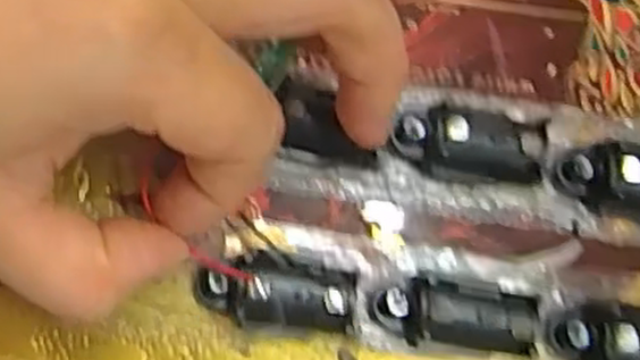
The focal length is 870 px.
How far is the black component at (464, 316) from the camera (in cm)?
19.1
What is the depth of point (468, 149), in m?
0.201
